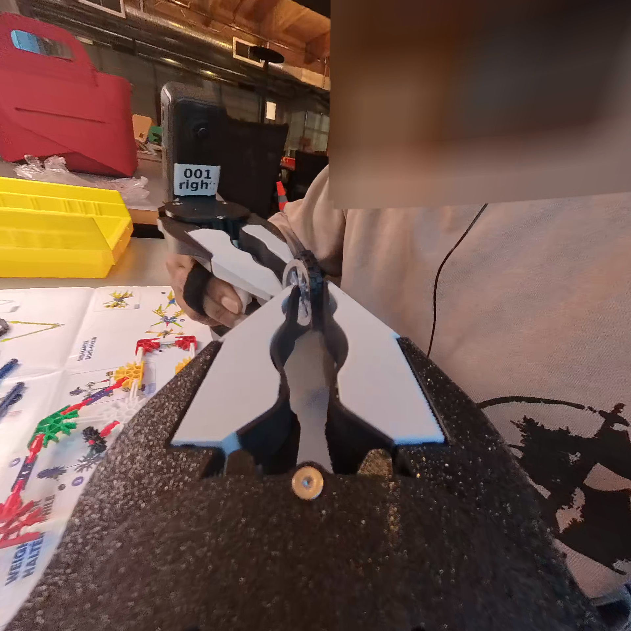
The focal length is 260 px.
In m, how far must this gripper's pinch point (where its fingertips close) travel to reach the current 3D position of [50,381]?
0.287

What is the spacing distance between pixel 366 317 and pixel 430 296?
0.588 feet

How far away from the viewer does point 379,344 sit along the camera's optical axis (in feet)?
0.308

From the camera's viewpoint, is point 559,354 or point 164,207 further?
point 164,207

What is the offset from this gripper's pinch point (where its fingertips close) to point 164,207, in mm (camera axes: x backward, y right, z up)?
(-68, -126, 76)

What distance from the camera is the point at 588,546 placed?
166 mm

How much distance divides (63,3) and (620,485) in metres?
7.909

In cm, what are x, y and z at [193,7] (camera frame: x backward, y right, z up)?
(-478.0, -220.4, 555.7)

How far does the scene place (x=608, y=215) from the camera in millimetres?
166

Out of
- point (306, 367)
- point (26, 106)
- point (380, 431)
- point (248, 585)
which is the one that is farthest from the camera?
point (26, 106)

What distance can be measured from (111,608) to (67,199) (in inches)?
27.59

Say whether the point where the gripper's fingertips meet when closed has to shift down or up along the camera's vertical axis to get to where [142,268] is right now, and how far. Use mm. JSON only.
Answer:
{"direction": "up", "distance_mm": 71}

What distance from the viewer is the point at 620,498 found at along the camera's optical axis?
15.4 cm

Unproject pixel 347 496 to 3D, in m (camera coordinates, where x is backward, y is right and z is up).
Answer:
(-0.050, 0.006, -0.034)

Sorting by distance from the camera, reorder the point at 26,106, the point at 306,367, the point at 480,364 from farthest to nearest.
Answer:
the point at 26,106 → the point at 306,367 → the point at 480,364

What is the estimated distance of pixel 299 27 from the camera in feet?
15.472

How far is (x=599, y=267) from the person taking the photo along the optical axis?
17.0 centimetres

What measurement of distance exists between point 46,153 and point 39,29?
0.273m

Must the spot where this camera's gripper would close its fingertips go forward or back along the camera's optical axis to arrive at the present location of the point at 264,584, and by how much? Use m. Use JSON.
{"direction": "back", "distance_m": 0.113}

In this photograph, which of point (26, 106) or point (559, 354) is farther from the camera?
point (26, 106)

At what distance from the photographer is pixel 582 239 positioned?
0.179m

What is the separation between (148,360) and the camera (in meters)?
0.301

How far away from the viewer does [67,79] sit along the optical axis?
2.292 ft

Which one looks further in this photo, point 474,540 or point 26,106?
point 26,106

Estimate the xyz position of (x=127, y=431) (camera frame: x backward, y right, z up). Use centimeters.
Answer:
(-6.6, -4.7, -2.9)

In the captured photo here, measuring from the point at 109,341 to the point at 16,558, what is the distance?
0.207 m

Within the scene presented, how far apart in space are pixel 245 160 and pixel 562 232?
49.35 inches
